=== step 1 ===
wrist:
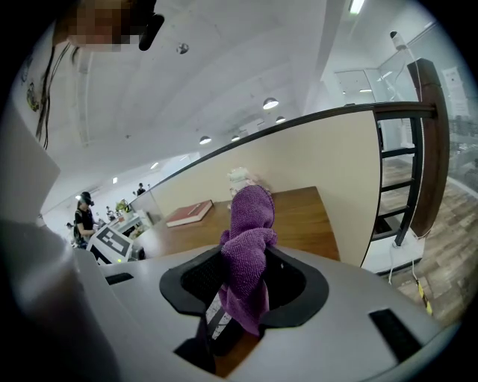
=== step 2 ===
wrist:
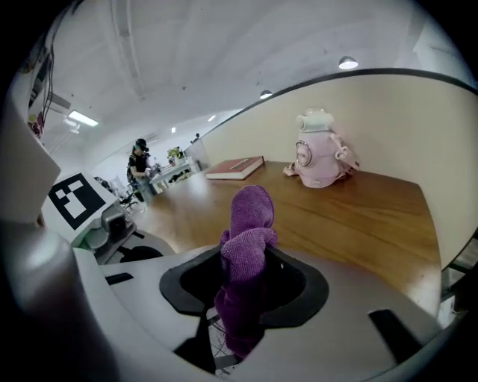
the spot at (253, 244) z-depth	78 mm
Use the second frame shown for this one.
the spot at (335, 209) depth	164 mm
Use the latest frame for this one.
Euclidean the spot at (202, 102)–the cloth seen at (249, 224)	5448 mm
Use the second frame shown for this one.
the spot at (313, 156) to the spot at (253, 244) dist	215 mm
